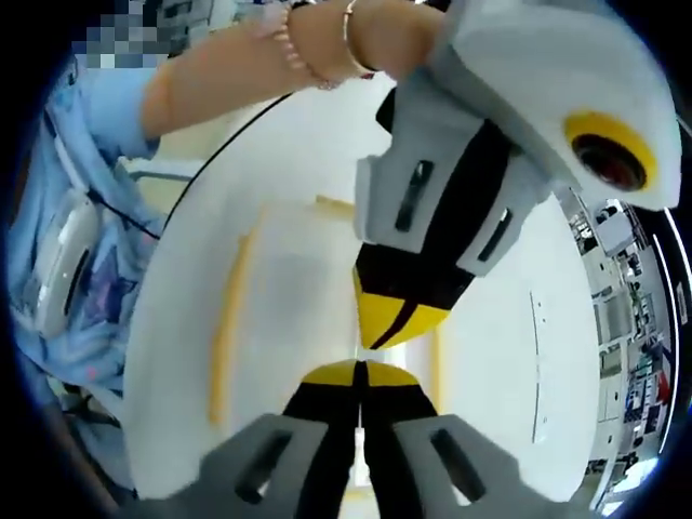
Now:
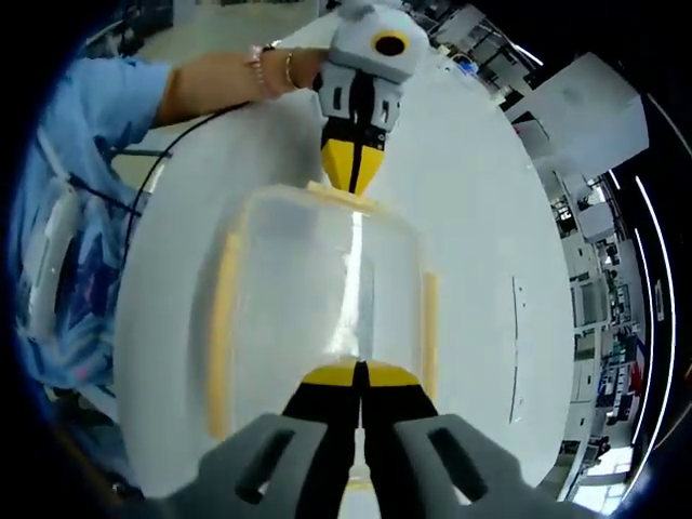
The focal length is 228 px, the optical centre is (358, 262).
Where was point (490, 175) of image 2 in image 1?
hidden
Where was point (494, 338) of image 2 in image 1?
[513, 355]
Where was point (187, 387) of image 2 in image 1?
[195, 386]
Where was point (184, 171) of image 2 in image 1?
[208, 191]
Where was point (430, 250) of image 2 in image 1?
hidden
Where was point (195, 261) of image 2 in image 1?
[214, 270]
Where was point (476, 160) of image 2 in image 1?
hidden
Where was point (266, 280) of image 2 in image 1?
[280, 291]
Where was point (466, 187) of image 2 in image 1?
hidden
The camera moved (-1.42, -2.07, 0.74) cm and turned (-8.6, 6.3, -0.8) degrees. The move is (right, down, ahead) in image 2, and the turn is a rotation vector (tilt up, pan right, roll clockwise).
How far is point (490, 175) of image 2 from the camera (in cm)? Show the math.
Match in image 1: hidden, so can't triangulate
Estimated depth ≈ 46.8 cm
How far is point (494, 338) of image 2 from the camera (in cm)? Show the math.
Match in image 1: (513, 355)
Lens distortion: too large to triangulate
Estimated depth ≈ 30.5 cm
